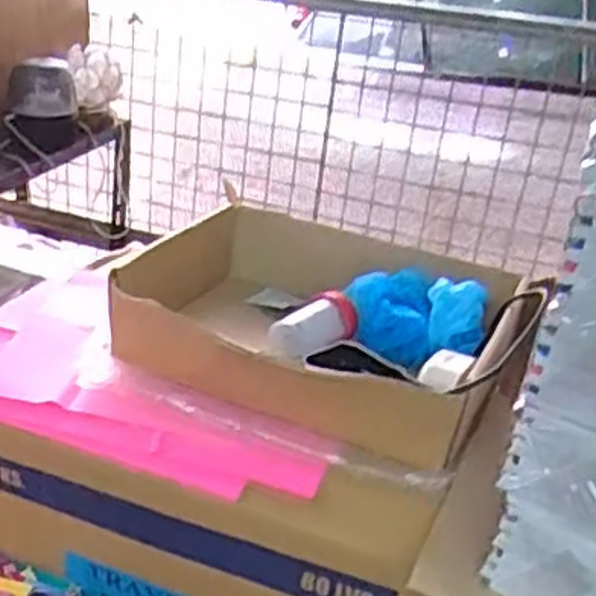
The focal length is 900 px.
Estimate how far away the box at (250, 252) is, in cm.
71.9
